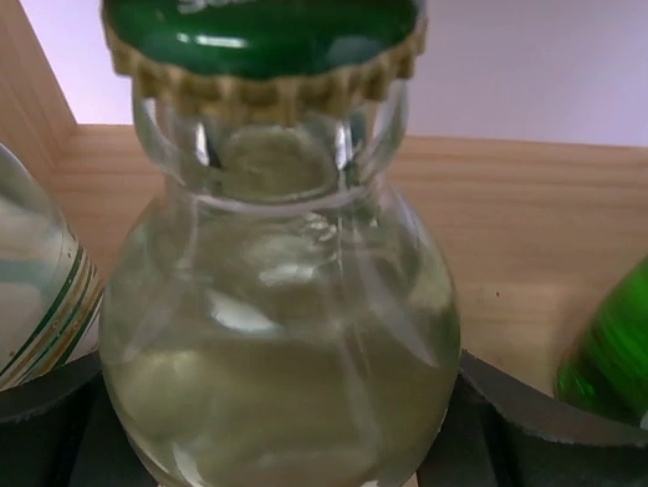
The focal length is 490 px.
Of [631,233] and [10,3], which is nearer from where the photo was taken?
[10,3]

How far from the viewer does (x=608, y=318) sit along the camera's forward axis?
0.535ft

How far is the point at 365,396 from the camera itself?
0.077 m

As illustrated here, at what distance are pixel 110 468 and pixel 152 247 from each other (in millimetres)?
46

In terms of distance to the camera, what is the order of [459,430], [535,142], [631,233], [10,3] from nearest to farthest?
[459,430] → [10,3] → [631,233] → [535,142]

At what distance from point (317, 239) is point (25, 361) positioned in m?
0.087

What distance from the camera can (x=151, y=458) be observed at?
8.1 centimetres

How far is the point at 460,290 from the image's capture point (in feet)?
0.719

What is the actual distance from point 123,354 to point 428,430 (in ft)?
0.183

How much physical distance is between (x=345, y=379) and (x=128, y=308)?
0.123 feet

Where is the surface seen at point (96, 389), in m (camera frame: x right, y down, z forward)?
(-0.042, 0.027, 0.086)

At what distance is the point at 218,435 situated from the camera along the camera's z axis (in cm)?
7.3

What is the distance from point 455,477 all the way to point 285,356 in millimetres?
46

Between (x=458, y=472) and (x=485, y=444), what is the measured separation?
0.018m

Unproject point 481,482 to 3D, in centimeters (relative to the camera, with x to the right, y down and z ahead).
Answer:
(2.6, 3.9, 7.7)

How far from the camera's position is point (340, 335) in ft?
0.246

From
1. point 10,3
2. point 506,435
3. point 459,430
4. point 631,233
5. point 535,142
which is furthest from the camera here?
point 535,142

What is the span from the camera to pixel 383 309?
0.079 meters

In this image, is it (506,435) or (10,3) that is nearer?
(506,435)

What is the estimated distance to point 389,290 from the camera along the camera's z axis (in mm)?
81

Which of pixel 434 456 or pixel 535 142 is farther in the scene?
pixel 535 142

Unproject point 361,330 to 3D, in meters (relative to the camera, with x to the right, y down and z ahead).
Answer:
(0.006, 0.014, 0.077)

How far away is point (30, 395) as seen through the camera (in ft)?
0.262
